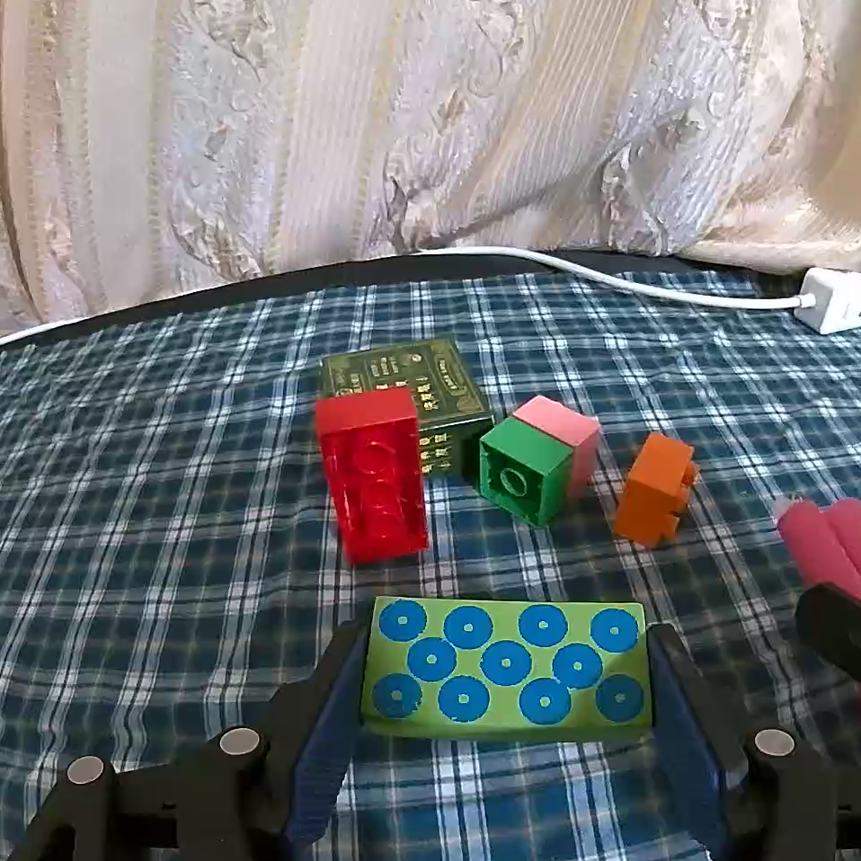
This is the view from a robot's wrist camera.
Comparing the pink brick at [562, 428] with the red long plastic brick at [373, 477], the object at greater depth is the pink brick.
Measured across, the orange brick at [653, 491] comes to 26 mm.
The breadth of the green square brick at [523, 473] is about 40 mm.
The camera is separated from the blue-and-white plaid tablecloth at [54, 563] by 194 mm.
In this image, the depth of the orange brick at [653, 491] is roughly 198 mm.
